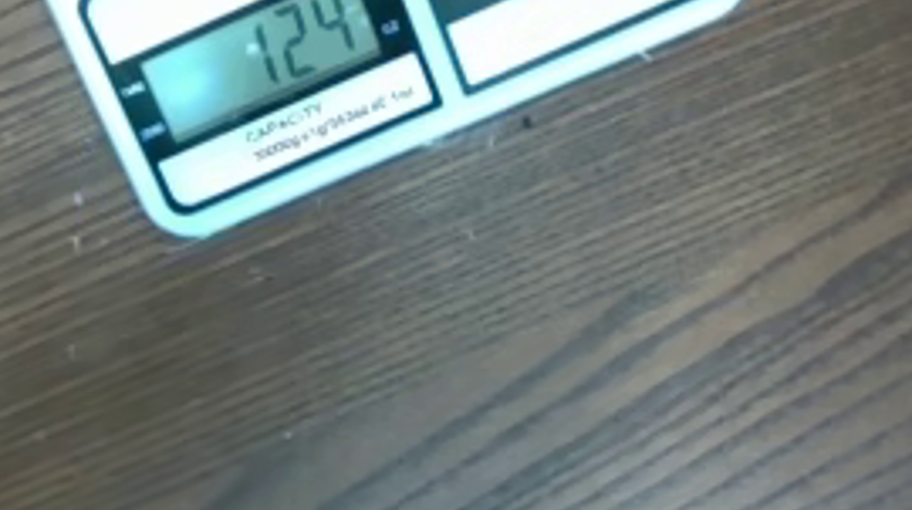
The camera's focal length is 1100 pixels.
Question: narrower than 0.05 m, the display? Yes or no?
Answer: yes

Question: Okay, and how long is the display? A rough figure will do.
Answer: 0.05 m

